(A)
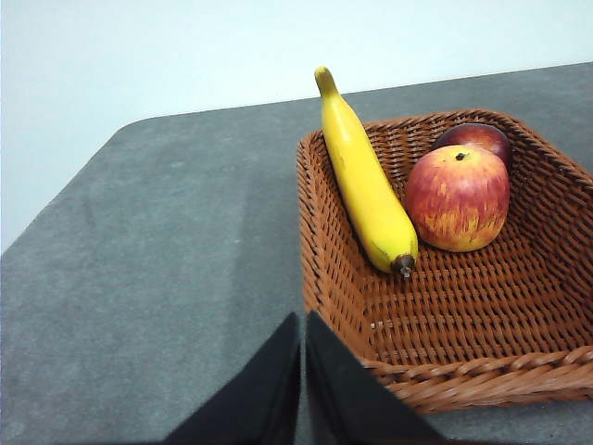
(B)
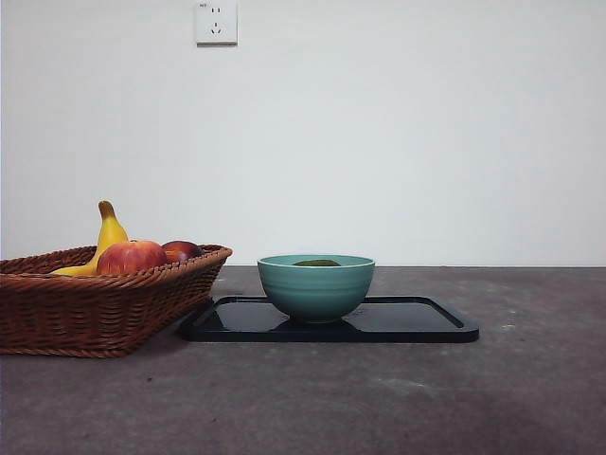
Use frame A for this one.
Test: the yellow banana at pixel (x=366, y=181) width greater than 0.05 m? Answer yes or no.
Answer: No
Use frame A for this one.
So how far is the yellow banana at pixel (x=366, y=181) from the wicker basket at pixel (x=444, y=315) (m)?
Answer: approx 0.115 m
